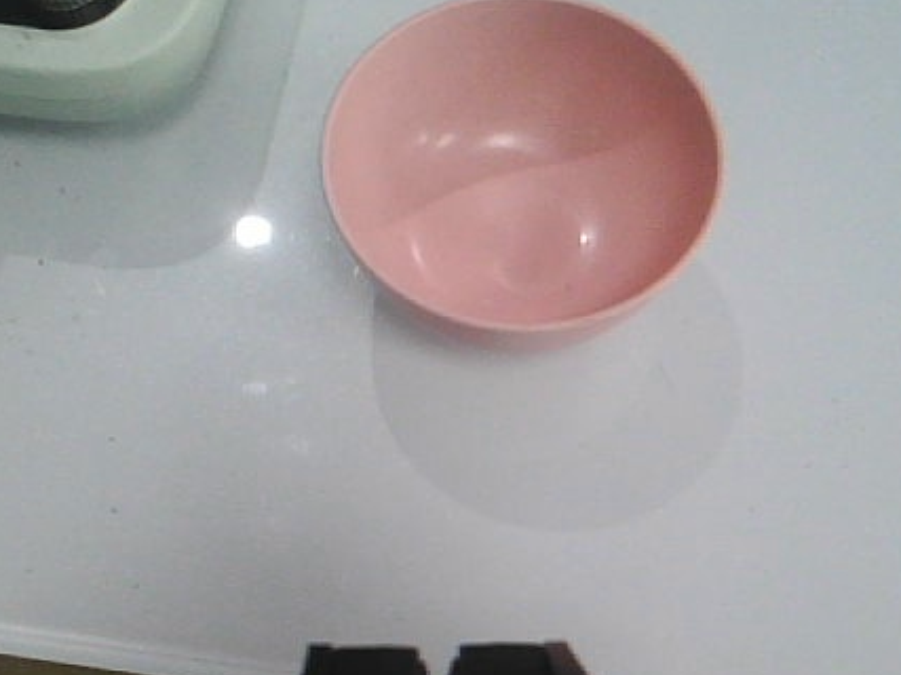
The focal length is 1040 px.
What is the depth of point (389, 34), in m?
0.368
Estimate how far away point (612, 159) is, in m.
0.390
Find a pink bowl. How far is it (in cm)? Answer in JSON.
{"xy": [522, 150], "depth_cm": 40.3}
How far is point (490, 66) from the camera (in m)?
0.388
